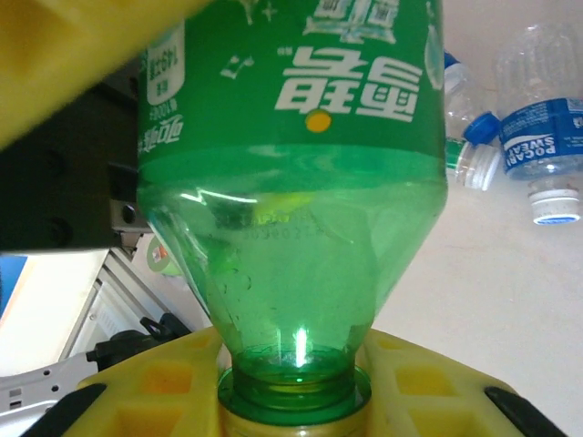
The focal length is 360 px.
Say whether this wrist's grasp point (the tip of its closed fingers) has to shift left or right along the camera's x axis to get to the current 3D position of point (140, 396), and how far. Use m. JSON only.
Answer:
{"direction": "left", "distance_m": 0.027}

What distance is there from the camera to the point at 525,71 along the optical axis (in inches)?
11.29

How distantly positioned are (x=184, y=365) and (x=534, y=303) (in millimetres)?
321

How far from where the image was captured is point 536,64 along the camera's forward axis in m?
0.283

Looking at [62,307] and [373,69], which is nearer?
[373,69]

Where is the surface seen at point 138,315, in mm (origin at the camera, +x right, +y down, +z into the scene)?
(-246, 158, 580)

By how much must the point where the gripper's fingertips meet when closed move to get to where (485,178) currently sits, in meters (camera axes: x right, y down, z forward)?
(0.168, -0.068, 0.214)

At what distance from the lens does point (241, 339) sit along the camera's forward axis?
67 mm

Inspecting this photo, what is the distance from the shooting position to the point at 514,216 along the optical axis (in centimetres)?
31.8

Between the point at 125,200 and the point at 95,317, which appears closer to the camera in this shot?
the point at 125,200

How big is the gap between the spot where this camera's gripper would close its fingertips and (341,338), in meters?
0.029

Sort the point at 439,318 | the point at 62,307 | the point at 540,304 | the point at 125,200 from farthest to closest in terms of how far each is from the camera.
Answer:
the point at 62,307 → the point at 439,318 → the point at 540,304 → the point at 125,200

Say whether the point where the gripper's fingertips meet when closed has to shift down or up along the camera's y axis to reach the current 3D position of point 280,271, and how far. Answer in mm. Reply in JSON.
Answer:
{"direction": "up", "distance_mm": 25}

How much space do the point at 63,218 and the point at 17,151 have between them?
0.016m

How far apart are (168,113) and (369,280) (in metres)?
0.047

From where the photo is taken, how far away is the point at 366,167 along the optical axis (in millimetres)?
57

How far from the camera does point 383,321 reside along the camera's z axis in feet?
1.185

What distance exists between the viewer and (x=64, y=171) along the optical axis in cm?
8.2

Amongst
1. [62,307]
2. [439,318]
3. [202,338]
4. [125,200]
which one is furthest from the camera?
[62,307]

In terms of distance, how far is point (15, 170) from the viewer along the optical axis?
71mm

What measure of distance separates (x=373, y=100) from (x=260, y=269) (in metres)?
0.033

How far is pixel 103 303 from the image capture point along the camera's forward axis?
0.643 meters

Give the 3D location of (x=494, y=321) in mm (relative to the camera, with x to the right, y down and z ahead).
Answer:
(178, 90, 309)

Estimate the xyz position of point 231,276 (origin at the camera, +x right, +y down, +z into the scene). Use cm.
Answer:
(-1.0, 1.0, 6.3)

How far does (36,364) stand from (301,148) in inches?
31.28

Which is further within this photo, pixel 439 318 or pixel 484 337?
pixel 439 318

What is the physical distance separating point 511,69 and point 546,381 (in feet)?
0.837
